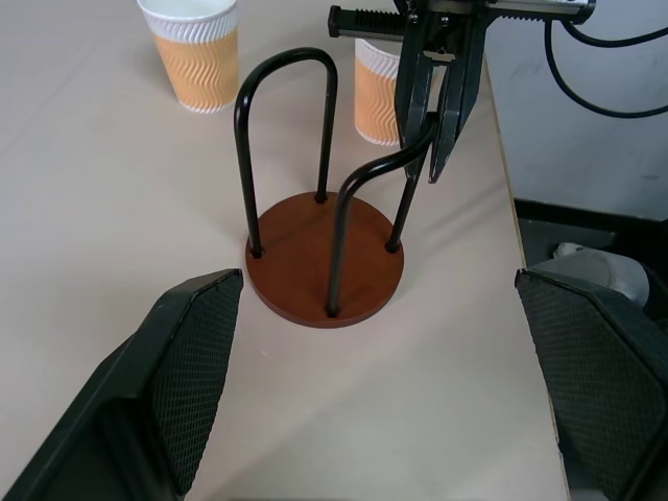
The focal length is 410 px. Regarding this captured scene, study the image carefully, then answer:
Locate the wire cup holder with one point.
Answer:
[327,267]

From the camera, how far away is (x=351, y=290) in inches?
10.29

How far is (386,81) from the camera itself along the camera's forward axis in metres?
0.292

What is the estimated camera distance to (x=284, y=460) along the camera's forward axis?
213 mm

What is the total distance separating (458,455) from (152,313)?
0.667ft

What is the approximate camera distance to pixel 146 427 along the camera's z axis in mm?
60

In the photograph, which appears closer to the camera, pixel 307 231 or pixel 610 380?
pixel 610 380

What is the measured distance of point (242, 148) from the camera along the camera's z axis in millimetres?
189

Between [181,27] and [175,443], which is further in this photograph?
[181,27]

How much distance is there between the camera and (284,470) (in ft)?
0.691

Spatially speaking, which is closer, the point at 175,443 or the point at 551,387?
the point at 175,443

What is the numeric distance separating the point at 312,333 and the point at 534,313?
17.2cm

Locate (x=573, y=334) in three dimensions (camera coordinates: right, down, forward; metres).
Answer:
(0.047, 0.016, 0.079)

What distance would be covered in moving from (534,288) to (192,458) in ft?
0.267

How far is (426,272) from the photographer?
28.2 centimetres

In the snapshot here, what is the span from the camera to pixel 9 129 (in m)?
0.333

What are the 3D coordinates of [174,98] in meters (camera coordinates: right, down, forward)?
(-0.144, -0.139, 0.363)

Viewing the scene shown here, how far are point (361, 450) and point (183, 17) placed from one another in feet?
1.004
